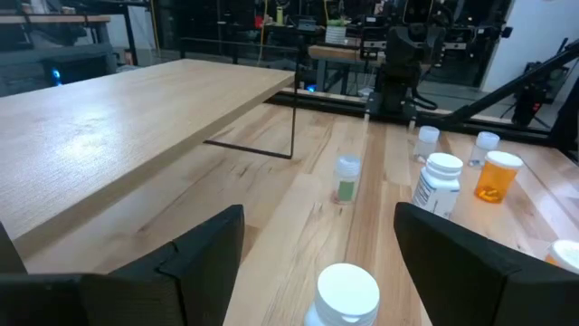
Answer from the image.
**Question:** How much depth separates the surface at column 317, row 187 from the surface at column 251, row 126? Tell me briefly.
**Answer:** Looks like 20.6 centimeters.

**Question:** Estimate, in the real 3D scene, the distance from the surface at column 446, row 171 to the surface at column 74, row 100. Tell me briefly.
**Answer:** About 39.8 centimeters apart.

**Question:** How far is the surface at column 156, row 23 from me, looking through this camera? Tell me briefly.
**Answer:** About 370.4 centimeters.

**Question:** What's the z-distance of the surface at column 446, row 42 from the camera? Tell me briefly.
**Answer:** Roughly 50.7 centimeters from the viewpoint.

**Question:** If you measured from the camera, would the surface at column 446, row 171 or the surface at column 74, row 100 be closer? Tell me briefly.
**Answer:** The surface at column 74, row 100 is nearer the lens.

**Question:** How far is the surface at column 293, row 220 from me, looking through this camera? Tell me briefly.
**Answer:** Maybe 36.9 centimeters.

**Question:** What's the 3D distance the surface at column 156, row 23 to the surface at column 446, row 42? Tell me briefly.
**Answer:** roughly 409.6 centimeters

